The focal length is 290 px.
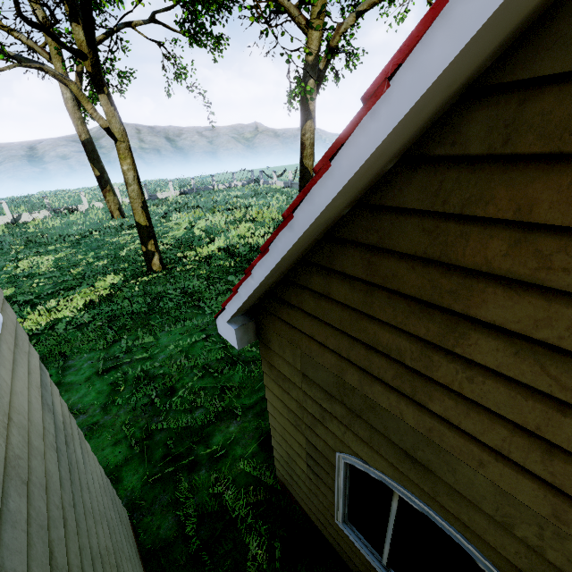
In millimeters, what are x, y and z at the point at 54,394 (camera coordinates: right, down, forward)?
(-2469, 1156, 3045)

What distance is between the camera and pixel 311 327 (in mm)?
2592

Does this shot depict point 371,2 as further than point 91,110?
Yes

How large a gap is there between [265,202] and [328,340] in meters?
29.2

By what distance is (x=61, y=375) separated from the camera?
308 inches

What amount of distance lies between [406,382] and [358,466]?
50.2 inches

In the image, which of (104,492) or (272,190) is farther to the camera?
(272,190)

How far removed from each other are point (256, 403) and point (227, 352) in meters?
2.16

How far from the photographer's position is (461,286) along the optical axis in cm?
145

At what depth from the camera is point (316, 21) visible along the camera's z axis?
1215 centimetres

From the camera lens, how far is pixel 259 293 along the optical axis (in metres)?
2.85

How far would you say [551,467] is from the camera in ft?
4.59

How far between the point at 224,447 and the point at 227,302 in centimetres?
392

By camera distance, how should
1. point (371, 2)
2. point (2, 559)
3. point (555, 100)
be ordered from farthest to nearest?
1. point (371, 2)
2. point (2, 559)
3. point (555, 100)

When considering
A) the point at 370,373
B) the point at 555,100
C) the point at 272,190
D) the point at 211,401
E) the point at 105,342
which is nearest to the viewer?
the point at 555,100

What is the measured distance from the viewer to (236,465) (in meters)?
5.29

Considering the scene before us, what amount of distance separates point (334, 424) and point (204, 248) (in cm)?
1490

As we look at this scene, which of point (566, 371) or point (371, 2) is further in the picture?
point (371, 2)

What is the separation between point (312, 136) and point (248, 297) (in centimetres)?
1383

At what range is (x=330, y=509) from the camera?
11.6 ft

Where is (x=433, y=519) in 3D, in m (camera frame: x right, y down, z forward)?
(1.10, 1.74, 2.13)

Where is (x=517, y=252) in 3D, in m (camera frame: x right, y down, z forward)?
(0.99, -0.14, 1.23)

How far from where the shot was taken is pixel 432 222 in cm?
146
